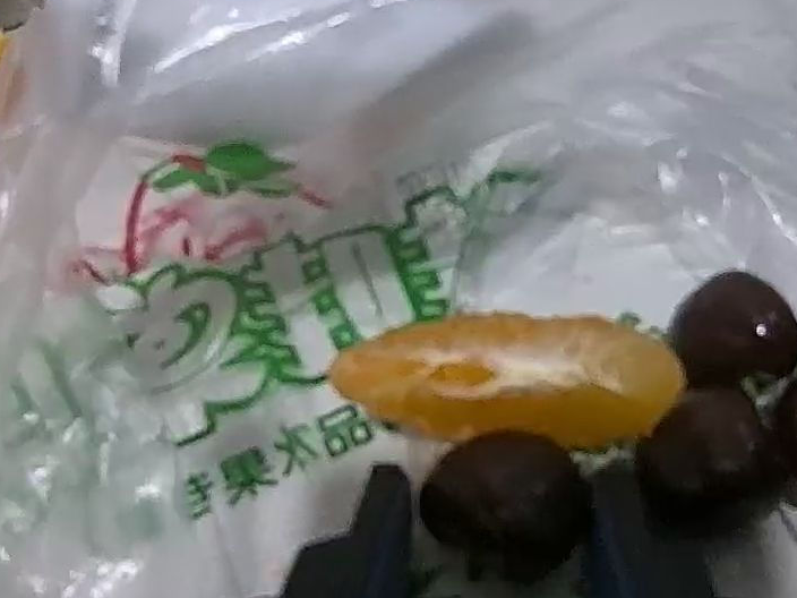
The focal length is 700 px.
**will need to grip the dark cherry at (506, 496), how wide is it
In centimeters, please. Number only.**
2.7

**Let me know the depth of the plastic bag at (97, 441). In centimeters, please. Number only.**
13.2

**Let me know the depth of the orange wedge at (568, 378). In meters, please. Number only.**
0.119

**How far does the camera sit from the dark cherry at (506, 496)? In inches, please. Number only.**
4.3

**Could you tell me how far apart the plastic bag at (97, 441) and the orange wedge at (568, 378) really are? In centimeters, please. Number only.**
10.2

